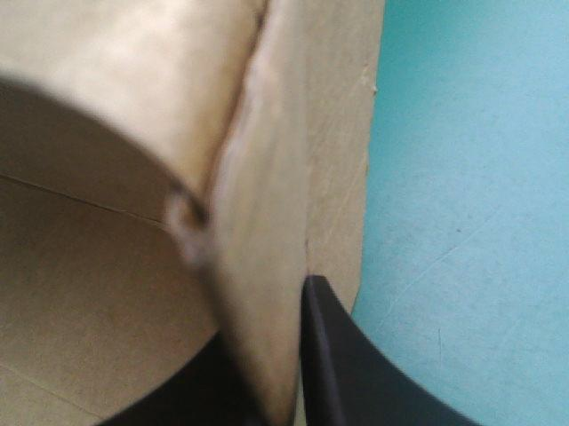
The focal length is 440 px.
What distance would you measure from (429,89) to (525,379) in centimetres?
15.3

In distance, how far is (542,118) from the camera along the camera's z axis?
0.753ft

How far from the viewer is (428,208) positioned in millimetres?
224

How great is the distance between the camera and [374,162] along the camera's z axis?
0.240 meters

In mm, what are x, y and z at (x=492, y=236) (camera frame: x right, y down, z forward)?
(100, 21, 213)

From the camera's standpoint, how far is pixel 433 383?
0.637ft

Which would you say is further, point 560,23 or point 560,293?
point 560,23

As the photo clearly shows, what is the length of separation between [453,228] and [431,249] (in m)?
0.016

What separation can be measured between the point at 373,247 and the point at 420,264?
23mm

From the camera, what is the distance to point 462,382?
19.2 cm

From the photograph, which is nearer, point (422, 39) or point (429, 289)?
point (429, 289)

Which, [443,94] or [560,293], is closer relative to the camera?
[560,293]

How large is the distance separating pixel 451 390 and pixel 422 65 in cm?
17.3

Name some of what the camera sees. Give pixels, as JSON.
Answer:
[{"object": "side wall", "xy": [268, 177]}]

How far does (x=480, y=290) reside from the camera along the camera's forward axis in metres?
0.205

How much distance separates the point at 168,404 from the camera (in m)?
0.063

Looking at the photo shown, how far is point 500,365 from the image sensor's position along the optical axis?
19.2 cm

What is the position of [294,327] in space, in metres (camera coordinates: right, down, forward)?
(0.002, 0.029, 0.096)
